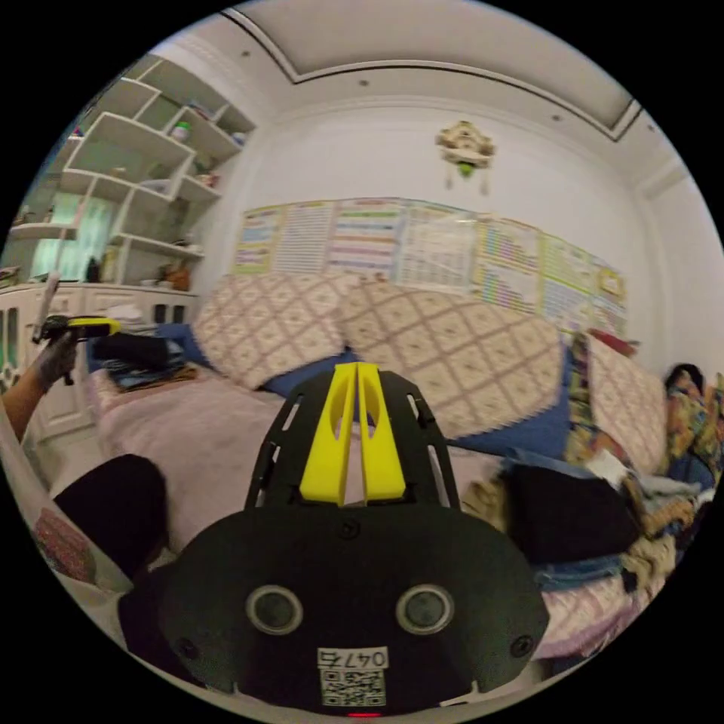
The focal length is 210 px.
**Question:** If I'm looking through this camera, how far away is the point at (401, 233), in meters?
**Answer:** 1.289 meters, roughly.

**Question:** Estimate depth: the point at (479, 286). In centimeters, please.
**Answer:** Maybe 120.2 centimeters.

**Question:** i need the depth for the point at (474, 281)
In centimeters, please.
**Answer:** Somewhere near 120.6 centimeters.

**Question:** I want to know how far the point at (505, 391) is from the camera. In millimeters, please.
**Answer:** Depth: 749 millimeters.

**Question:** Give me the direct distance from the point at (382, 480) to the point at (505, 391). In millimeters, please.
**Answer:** It's about 901 millimeters.

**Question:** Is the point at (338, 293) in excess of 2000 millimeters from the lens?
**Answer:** nope

